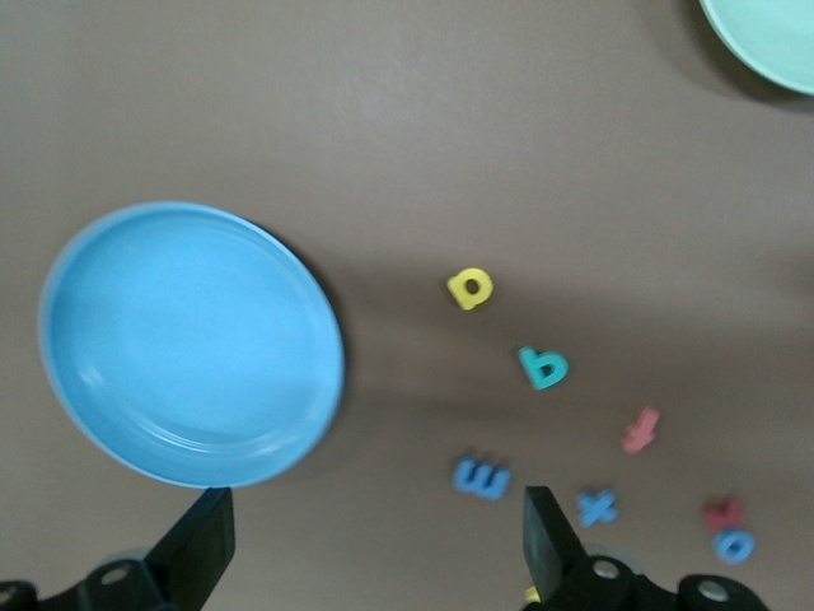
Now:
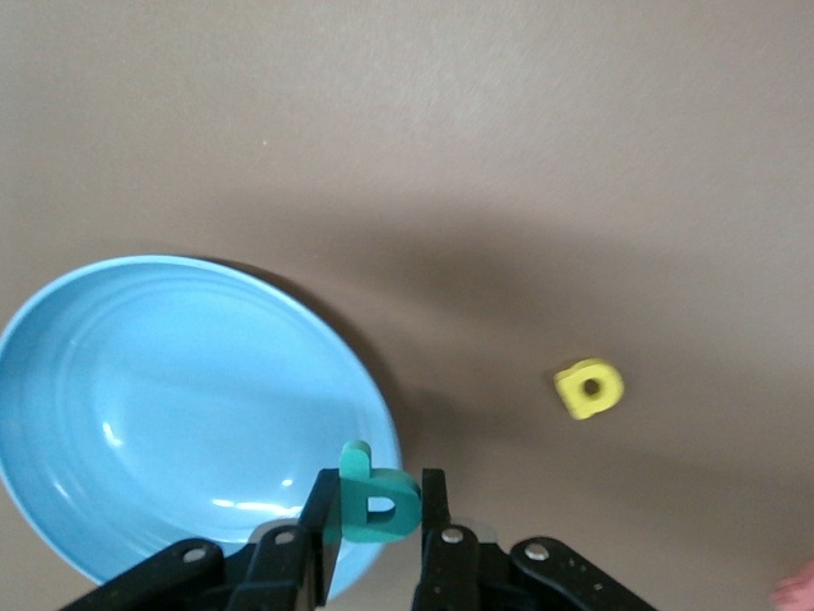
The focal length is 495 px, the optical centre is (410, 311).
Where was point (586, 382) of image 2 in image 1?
[468, 281]
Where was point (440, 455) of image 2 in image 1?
[374, 349]
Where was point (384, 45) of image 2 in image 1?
[313, 59]
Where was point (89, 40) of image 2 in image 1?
[116, 64]
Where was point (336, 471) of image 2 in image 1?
on the gripper
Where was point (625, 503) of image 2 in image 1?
[510, 377]
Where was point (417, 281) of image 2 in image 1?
[347, 219]
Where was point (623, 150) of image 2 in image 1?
[475, 120]
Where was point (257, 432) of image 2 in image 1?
[239, 339]
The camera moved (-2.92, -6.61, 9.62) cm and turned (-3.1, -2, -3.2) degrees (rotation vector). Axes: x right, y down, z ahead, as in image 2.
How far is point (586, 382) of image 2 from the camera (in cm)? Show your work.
In image 1: (468, 281)
Lens distortion: small
With the camera's turn undone = (468, 281) rotated by (3.1, 2, 3.2) degrees = (488, 258)
Parallax in y = 258 - 382 = -124 px
Pixels from centre = 258 - 311 = -53 px
Depth = (focal length * move down - pixels from centre * move ahead) / parallax = (495 * (-6.61) - (-53) * 9.62) / (-124) = (-3271.95 - (-509.86)) / (-124) = -2762.09 / (-124) = 22.3 cm
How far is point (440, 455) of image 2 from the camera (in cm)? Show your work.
In image 1: (374, 349)
Lens distortion: small
With the camera's turn undone = (374, 349) rotated by (3.1, 2, 3.2) degrees = (390, 321)
Parallax in y = 321 - 455 = -134 px
Pixels from centre = 321 - 311 = 10 px
Depth = (focal length * move down - pixels from centre * move ahead) / parallax = (495 * (-6.61) - 10 * 9.62) / (-134) = (-3271.95 - 96.2) / (-134) = -3368.15 / (-134) = 25.1 cm
